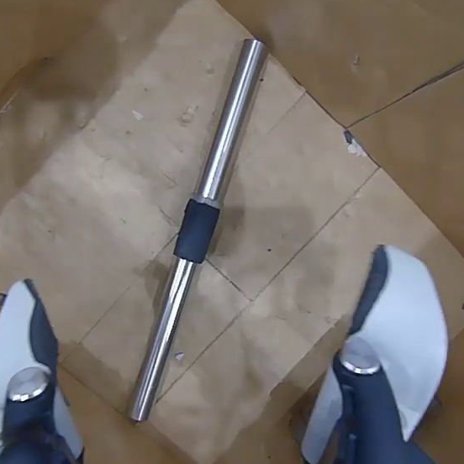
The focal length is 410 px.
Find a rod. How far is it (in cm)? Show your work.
Location: (202, 211)
Opposite edges: (139, 421), (254, 39)
Span in the image = sqrt((254 - 139)**2 + (421 - 39)**2) = 399 px
True span ~ 23.1 cm
Depth = focal length * true span / span in the image = 410 * 23.1 / 399 = 23.7 cm
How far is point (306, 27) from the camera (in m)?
0.177
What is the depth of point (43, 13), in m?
0.181
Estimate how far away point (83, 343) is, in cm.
24.2
